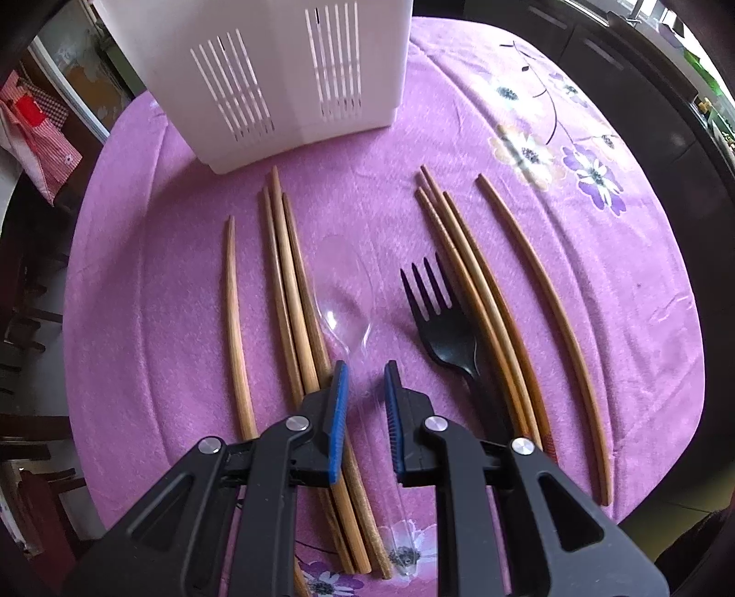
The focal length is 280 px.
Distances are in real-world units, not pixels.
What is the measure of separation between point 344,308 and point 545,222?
0.138 meters

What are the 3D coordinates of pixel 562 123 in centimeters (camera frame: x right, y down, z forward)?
(18.7, -16.8, 17.8)

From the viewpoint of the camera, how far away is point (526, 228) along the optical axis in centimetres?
15.0

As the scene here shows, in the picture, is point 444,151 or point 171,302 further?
point 444,151

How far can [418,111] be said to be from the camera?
0.175 metres

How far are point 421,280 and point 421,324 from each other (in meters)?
0.023

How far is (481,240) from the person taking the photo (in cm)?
14.8

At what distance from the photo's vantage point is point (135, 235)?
157 millimetres

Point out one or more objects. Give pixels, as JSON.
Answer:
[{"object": "counter", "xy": [620, 285]}]

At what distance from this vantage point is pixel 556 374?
0.129 metres

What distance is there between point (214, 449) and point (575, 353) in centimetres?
17.7

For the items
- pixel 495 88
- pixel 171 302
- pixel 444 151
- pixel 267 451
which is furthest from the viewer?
pixel 495 88

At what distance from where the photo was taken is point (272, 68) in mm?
99

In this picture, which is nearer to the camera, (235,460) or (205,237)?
(235,460)

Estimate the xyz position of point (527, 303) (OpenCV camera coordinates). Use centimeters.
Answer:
(9.1, 0.1, 13.9)

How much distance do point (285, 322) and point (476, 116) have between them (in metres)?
0.204

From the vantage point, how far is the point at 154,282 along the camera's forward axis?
14.7 centimetres

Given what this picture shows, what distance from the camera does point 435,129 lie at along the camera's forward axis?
0.557 feet
